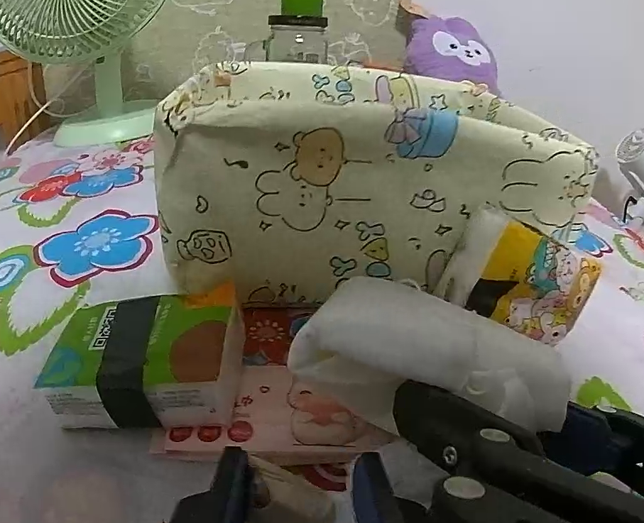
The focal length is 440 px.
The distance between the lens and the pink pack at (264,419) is 0.142 m.
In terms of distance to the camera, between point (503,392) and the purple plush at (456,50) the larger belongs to the purple plush at (456,50).
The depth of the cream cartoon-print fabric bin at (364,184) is 0.175 m.
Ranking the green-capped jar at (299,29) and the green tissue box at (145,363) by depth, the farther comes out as the green-capped jar.
